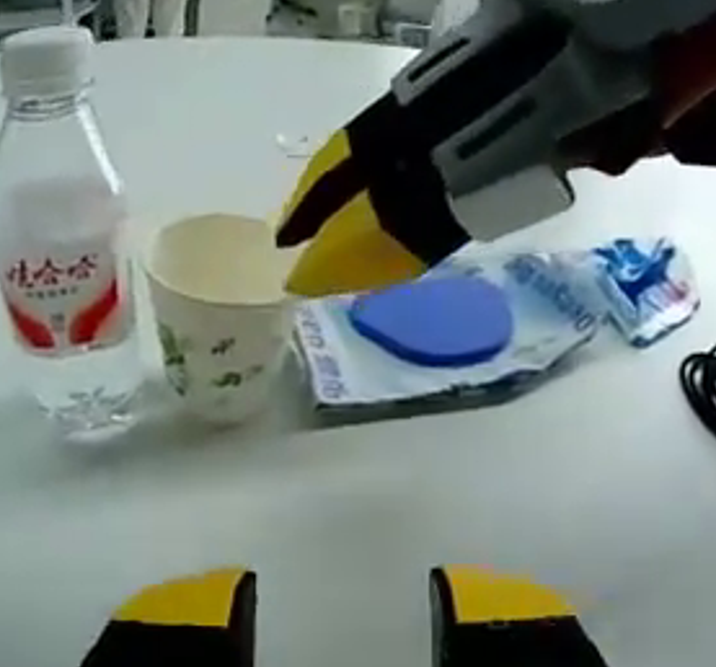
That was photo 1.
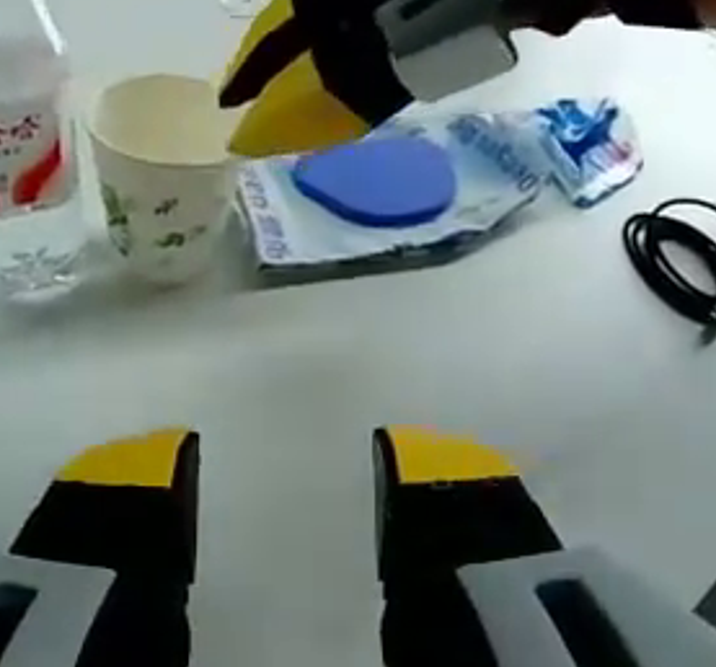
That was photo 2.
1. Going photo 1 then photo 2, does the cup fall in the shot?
no
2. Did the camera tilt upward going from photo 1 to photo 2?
no
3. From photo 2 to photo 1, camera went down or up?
up
